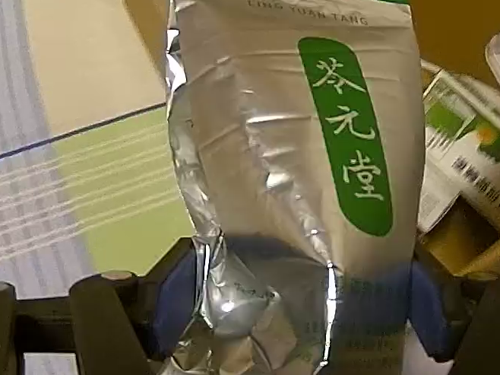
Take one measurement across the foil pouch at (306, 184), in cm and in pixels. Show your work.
Real size ≈ 5.7 cm
Endpoints: (178, 182), (419, 187)
Size in the image = √((419 - 178)² + (187 - 182)²) = 241 px
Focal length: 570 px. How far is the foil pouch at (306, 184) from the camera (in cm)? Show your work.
Depth = focal length · real size / size in the image = 570 · 5.7 / 241 = 13.5 cm
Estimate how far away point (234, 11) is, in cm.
14.9
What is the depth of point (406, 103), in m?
0.148
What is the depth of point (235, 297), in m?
0.122
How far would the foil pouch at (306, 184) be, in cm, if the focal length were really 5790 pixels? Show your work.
Depth = focal length · real size / size in the image = 5790 · 5.7 / 241 = 136.9 cm
